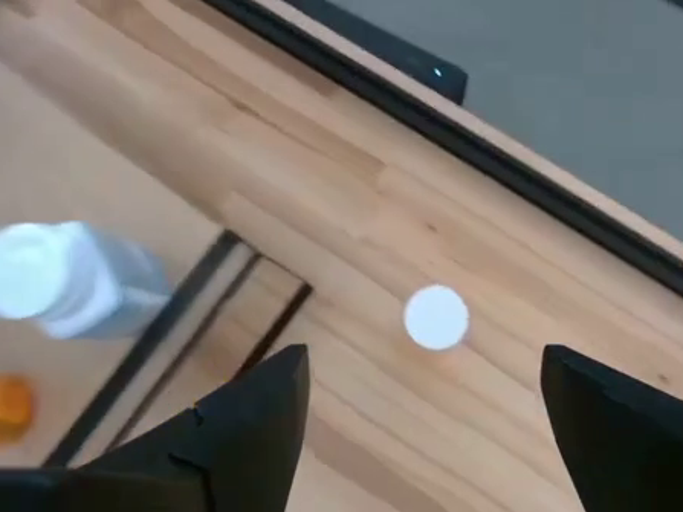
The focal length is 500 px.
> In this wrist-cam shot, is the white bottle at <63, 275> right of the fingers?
no
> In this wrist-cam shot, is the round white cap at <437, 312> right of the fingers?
yes
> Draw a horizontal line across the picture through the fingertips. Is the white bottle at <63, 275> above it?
yes
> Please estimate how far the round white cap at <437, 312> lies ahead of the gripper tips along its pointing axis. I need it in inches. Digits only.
8.8
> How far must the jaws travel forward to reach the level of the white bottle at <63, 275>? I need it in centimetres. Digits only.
8.9
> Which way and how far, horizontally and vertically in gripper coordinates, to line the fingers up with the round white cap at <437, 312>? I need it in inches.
right: 1.1, down: 3.5
